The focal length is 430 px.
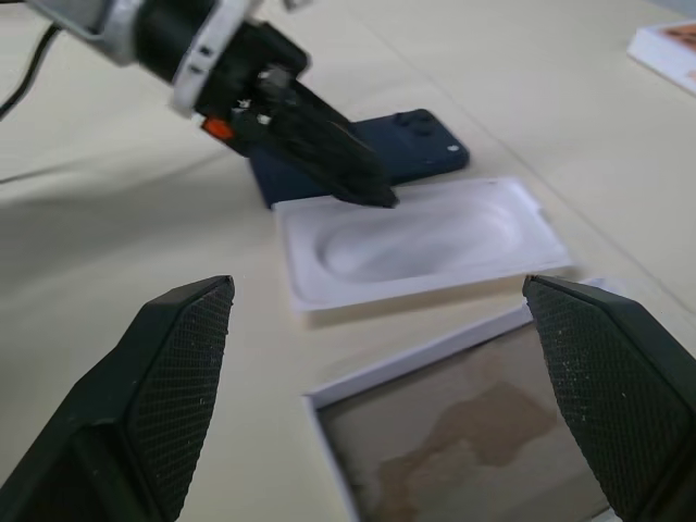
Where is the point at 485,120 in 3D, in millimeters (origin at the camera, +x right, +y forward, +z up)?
(124, 371, 122)

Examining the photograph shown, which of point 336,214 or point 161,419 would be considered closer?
point 161,419

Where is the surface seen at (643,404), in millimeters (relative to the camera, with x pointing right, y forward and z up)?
(45, 63, -21)

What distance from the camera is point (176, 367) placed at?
6.9 cm

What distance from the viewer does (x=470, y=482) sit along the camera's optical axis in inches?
7.22

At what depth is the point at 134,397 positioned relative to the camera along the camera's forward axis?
2.26 inches

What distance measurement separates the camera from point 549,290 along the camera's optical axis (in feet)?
0.30

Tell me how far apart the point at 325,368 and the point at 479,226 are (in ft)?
0.45

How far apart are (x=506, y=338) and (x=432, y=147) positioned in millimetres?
159

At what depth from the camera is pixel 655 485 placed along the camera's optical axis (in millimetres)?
61

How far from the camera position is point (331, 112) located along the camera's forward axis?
9.44 inches

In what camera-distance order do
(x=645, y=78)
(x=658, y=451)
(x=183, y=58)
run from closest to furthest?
(x=658, y=451) < (x=183, y=58) < (x=645, y=78)

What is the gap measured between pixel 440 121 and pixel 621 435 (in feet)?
1.02

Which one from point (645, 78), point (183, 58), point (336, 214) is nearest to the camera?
point (183, 58)

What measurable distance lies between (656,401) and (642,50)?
52.9 cm

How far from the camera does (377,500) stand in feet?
0.58

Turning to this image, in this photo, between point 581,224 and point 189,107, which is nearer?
point 189,107

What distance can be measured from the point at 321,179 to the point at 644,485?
199 mm

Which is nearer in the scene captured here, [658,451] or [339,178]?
[658,451]

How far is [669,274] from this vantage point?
0.877ft

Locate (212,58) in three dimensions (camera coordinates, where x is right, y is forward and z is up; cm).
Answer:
(-5.8, 19.1, 9.1)

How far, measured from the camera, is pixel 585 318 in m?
0.08
